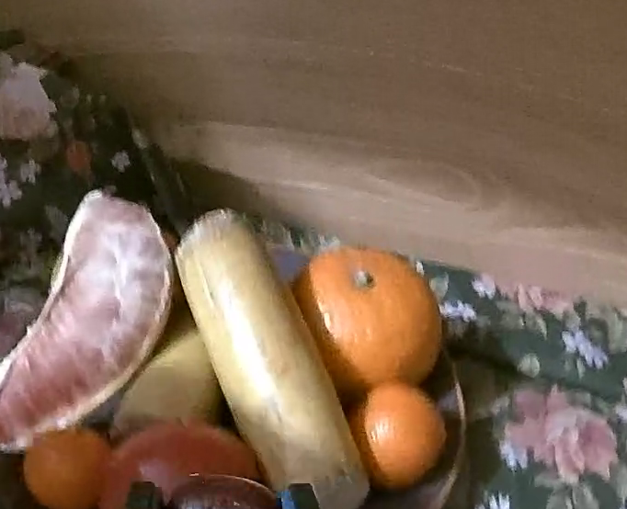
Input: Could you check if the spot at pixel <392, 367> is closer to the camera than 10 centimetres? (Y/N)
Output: N
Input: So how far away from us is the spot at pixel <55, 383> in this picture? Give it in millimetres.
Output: 182 millimetres
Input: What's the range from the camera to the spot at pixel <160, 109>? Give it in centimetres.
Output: 33.9 centimetres
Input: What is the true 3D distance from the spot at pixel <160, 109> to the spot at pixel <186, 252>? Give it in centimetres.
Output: 17.6 centimetres
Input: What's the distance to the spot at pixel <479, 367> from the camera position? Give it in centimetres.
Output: 26.4 centimetres
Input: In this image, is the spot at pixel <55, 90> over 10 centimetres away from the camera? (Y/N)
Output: Y
